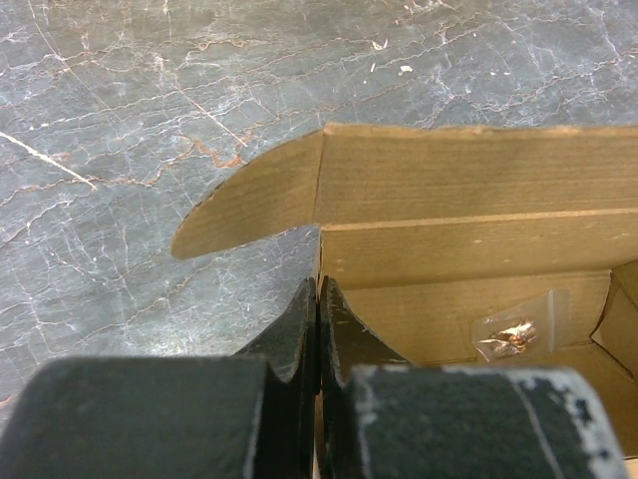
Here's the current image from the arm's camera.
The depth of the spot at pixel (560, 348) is 22 centimetres.
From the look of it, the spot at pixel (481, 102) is 27 centimetres from the camera.
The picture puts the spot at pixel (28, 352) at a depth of 20 centimetres.
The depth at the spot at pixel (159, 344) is 21 centimetres.
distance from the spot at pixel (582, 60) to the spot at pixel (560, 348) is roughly 22 centimetres
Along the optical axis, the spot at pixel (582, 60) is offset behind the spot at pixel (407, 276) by 9 centimetres.
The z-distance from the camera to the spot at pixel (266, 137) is 24 centimetres.
